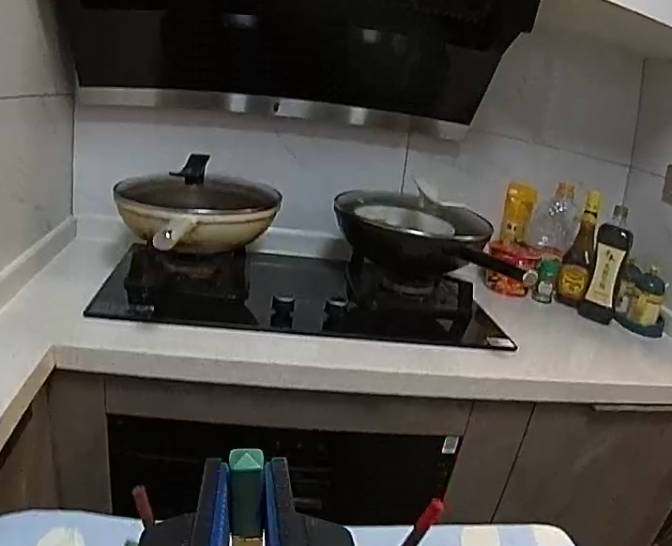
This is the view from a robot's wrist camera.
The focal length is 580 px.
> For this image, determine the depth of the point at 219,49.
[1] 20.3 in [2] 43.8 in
2
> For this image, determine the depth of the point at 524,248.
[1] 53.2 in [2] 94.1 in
1
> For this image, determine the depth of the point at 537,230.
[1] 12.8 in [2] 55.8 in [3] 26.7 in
2
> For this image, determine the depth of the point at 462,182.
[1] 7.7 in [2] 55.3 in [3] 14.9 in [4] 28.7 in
2
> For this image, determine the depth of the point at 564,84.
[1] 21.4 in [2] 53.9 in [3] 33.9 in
2
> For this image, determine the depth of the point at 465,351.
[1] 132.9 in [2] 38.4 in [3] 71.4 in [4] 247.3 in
2
